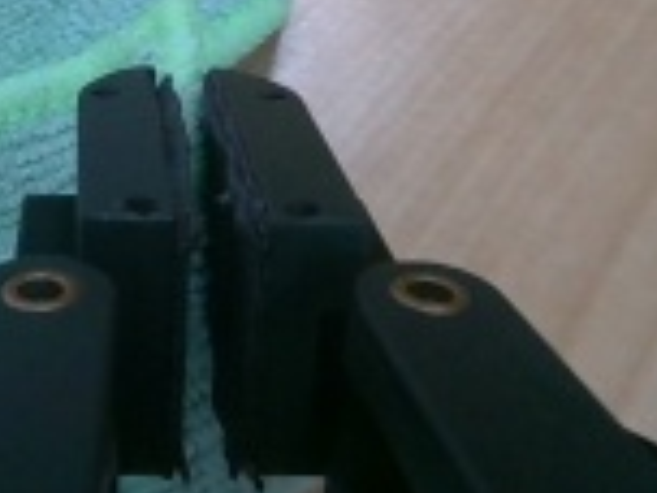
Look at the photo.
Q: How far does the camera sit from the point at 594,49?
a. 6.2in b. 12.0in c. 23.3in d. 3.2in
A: a
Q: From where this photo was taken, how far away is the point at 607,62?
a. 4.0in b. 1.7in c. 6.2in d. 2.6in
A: c
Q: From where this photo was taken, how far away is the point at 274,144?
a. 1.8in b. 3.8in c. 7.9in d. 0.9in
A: b
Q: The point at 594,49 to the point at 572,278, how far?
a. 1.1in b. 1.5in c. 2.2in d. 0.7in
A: b
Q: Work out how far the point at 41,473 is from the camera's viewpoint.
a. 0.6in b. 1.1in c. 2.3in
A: c
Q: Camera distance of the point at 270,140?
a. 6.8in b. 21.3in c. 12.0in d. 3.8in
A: d
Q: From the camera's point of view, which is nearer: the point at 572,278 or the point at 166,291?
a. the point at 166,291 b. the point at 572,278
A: a
